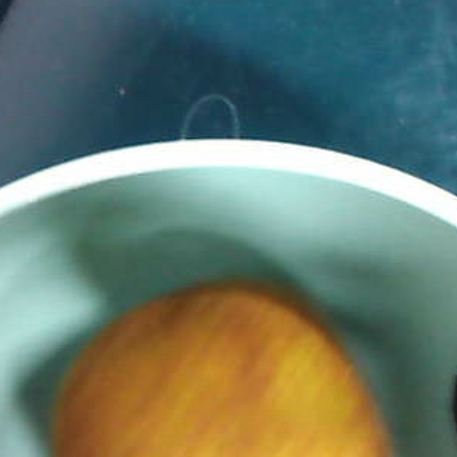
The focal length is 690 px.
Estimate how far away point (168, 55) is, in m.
0.157
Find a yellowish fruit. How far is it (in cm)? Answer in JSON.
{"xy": [226, 447], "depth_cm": 10.7}
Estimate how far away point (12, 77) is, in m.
0.158
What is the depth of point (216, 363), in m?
0.110
